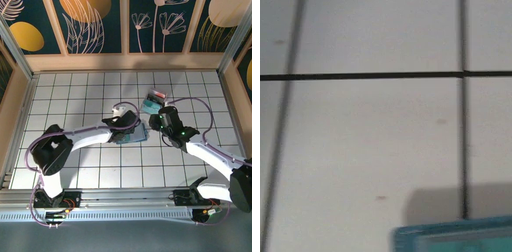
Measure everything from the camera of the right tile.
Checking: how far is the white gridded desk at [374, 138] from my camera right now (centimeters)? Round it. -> 19 centimeters
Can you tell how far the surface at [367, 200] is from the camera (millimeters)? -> 175 millimeters
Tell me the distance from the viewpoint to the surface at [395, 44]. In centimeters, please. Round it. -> 20 centimeters
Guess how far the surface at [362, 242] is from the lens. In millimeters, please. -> 168 millimeters
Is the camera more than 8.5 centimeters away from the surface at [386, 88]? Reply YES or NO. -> YES
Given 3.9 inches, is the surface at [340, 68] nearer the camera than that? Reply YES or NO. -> NO
